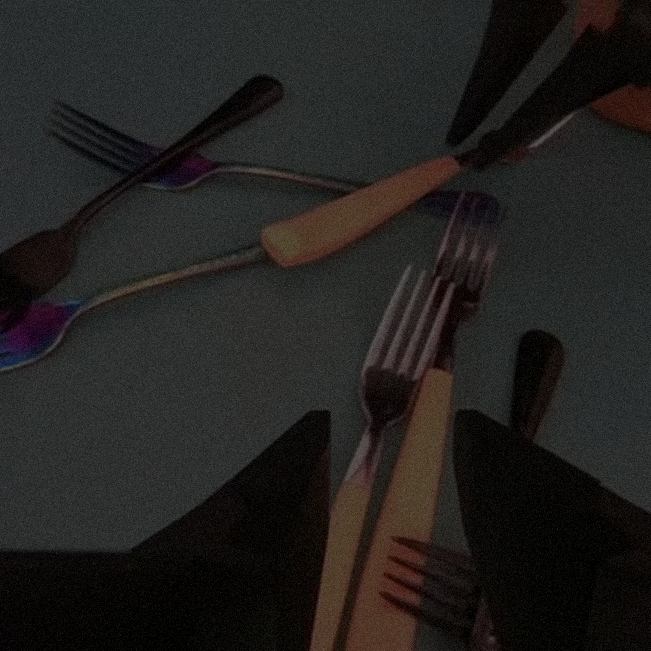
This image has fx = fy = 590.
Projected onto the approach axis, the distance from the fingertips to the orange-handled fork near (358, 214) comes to 15.8 cm.
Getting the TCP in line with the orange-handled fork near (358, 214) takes 0.1 cm to the left and 1.7 cm up.
